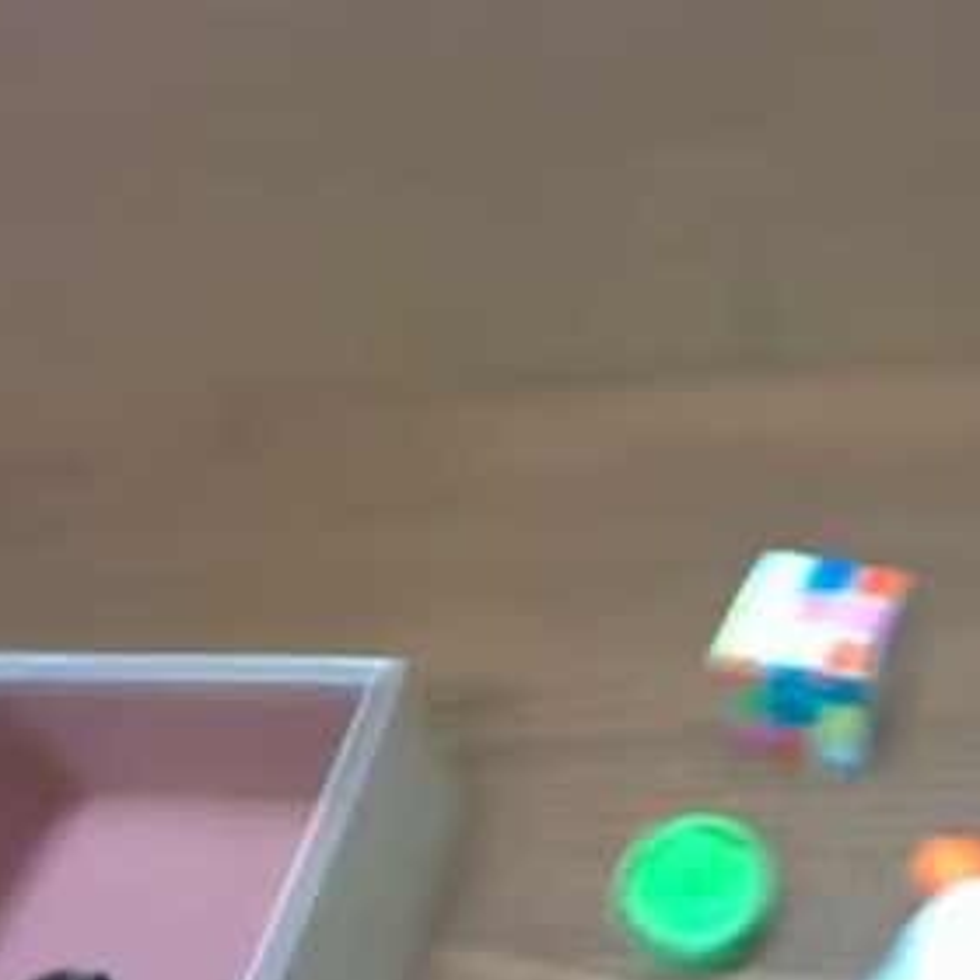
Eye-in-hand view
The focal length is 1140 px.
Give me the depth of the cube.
about 16.5 inches
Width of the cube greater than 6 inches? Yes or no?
no
